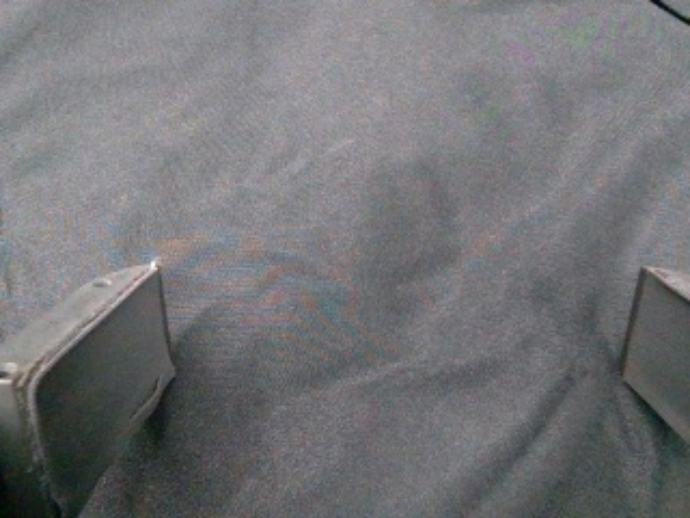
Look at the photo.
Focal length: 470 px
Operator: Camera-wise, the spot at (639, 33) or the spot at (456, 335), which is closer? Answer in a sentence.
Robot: Of the two, the spot at (639, 33) and the spot at (456, 335), the one nearest the camera is the spot at (456, 335).
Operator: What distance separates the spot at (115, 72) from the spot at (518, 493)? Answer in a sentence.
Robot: The spot at (518, 493) lies at a distance from the spot at (115, 72) of about 143mm.
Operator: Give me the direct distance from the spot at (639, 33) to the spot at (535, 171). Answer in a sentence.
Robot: The spot at (639, 33) and the spot at (535, 171) sit about 60mm from each other.
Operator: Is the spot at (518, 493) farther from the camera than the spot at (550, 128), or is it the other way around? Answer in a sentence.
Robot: Comparing the spot at (550, 128) and the spot at (518, 493), the more distant object is the spot at (550, 128).
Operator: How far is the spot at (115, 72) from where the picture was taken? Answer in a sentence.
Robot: From the lens, the spot at (115, 72) is about 132mm away.
